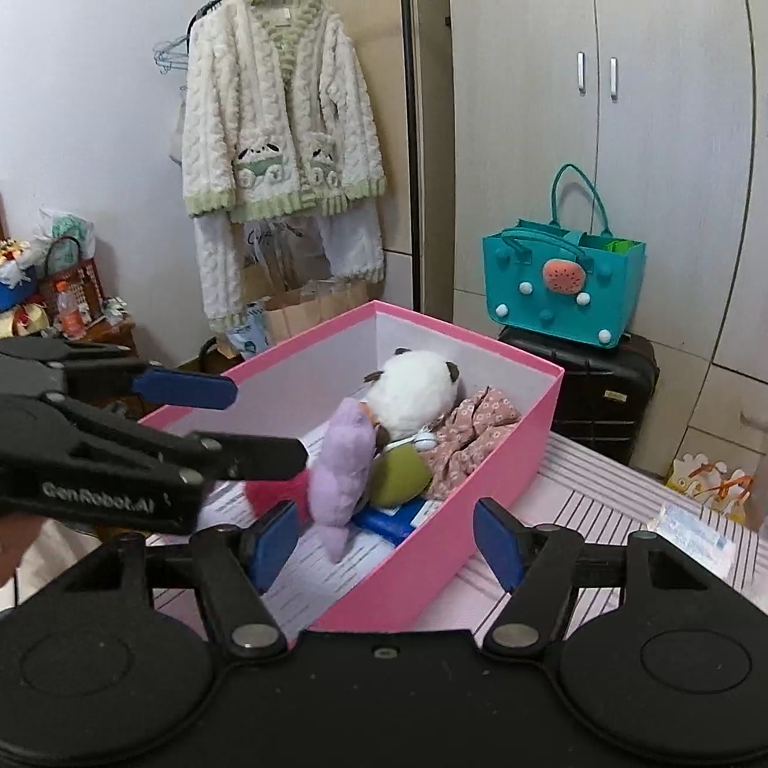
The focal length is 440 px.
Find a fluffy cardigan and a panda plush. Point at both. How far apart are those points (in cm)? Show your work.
Fluffy cardigan: at (279, 119), depth ≈ 88.9 cm
Panda plush: at (421, 390), depth ≈ 36.6 cm
Difference across the image ≈ 75.8 cm
Depth difference = 88.9 - 36.6 = 52.3 cm
Straight-line distance = √(difference across the image² + depth difference²) = √(75.8² + 52.3²) = 92.1 cm
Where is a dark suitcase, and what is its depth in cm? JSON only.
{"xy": [598, 378], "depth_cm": 80.7}
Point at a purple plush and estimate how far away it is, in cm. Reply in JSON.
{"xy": [341, 473], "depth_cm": 30.3}
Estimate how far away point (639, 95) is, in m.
0.62
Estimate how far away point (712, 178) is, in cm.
62.1
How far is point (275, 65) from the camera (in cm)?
81.1
